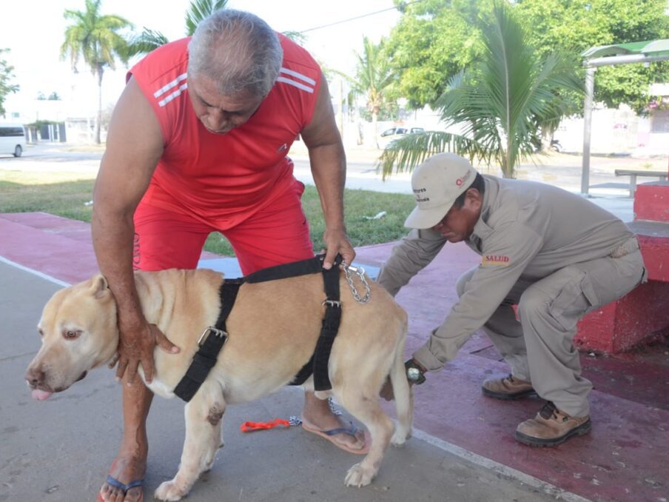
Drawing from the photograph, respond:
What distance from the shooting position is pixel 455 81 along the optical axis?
845 centimetres

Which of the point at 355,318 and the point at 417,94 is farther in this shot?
the point at 417,94

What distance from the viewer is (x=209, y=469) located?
291 centimetres

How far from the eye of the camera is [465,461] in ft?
9.76

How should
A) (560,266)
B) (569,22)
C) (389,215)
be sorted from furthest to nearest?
(569,22) → (389,215) → (560,266)

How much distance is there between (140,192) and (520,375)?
242 cm

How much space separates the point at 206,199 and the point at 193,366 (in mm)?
791

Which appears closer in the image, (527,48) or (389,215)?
(527,48)

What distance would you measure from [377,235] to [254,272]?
6.15 metres

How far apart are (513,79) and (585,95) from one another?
4.69 ft

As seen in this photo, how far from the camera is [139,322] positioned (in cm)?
242

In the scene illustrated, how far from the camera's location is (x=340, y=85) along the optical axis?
1863 inches

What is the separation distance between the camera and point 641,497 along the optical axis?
2698 mm

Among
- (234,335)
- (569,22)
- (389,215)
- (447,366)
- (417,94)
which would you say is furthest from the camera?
(417,94)

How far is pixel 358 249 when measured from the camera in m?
8.07

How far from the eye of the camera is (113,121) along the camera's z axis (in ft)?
7.87

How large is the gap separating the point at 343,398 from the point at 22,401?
2005 mm

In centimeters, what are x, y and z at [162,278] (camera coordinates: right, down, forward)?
(-71, 12, 264)

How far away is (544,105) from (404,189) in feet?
27.4

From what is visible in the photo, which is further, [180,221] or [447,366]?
[447,366]

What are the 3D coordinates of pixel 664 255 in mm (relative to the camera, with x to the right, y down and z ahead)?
(2168, 27, 4230)

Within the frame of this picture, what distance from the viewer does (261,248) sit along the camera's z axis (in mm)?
3085

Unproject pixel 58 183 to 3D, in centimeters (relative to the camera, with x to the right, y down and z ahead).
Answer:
(-800, -194, 1845)
